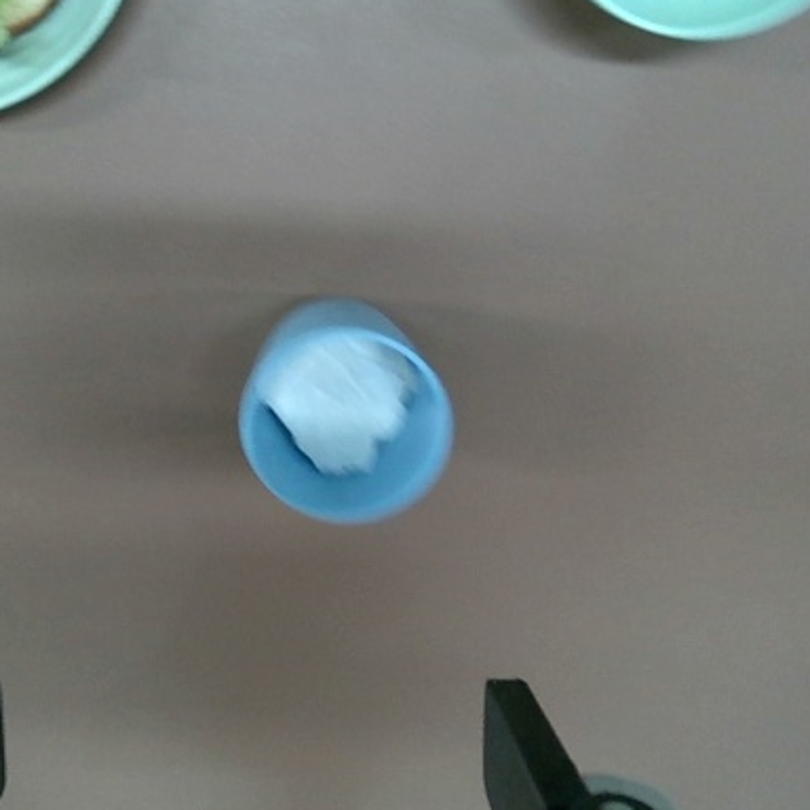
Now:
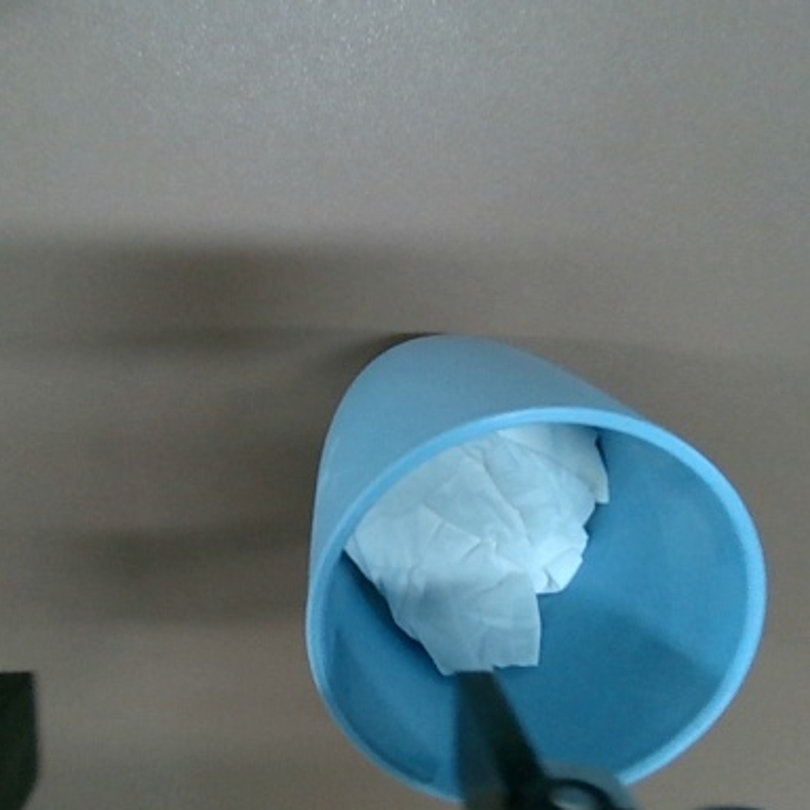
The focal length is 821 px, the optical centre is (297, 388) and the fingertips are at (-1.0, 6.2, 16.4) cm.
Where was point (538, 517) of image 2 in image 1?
[376, 396]
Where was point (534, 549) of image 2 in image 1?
[374, 413]
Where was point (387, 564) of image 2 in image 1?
[293, 416]
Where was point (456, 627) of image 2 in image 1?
[329, 451]
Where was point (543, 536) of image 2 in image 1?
[379, 407]
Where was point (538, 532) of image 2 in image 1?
[376, 404]
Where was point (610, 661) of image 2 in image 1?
[405, 467]
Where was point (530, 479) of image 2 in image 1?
[370, 375]
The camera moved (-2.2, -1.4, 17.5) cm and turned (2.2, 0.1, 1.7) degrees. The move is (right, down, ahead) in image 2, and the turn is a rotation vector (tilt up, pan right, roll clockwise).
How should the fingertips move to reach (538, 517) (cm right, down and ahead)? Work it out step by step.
In image 1: (376, 396)
Lens distortion: small
Corrected for the turn = (376, 396) rotated by (-2.2, -0.1, -1.7) degrees = (375, 425)
Shift in x = 375 - 538 = -163 px
Pixels from centre = 375 - 297 = 78 px
Depth = (focal length × move right - pixels from centre × move ahead) / shift = (821 × (-2.2) - 78 × 17.5) / (-163) = (-1806.2 - 1365) / (-163) = -3171.2 / (-163) = 19.5 cm
Right of the camera = (x - centre x) × depth / focal length = (538 - 297) × 19.5 / 821 = 5.7 cm
Down from the camera = (y - centre y) × depth / focal length = (517 - 388) × 19.5 / 821 = 3.1 cm
Offset = (right, down, depth) - fingertips = (5.7, 3.1, 19.5) - (-1.0, 6.2, 16.4) = (6.7, -3.1, 3.1) cm
Between the fingers? no
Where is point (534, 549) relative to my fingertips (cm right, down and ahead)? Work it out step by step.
In image 1: (374, 413)
Lens distortion: small
Corrected for the turn = (374, 413) rotated by (-2.2, -0.1, -1.7) degrees = (374, 442)
Shift in x = 374 - 534 = -160 px
Pixels from centre = 374 - 297 = 77 px
Depth = (focal length × move right - pixels from centre × move ahead) / shift = (821 × (-2.2) - 77 × 17.5) / (-160) = (-1806.2 - 1347.5) / (-160) = -3153.7 / (-160) = 19.7 cm
Right of the camera = (x - centre x) × depth / focal length = (534 - 297) × 19.7 / 821 = 5.7 cm
Down from the camera = (y - centre y) × depth / focal length = (549 - 388) × 19.7 / 821 = 3.9 cm
Offset = (right, down, depth) - fingertips = (5.7, 3.9, 19.7) - (-1.0, 6.2, 16.4) = (6.7, -2.3, 3.3) cm
Between the fingers? no
